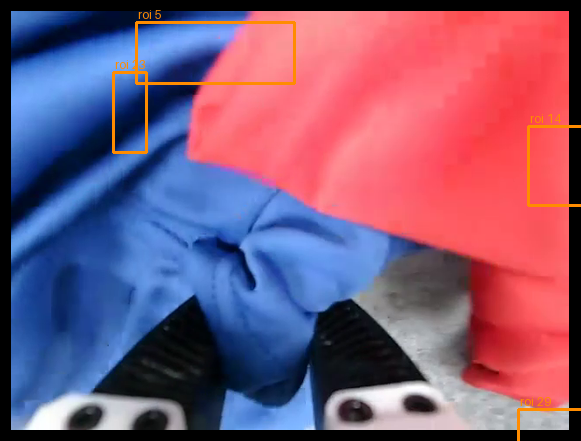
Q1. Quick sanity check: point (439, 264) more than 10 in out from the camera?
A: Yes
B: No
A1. B

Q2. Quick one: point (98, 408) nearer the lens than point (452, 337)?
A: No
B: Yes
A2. B

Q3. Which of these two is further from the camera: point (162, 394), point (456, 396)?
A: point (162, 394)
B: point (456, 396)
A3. B

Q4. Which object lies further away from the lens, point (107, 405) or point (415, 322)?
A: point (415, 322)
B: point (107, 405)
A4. A

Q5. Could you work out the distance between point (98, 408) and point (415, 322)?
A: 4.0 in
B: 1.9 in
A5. A

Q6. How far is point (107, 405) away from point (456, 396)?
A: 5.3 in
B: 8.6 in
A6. A

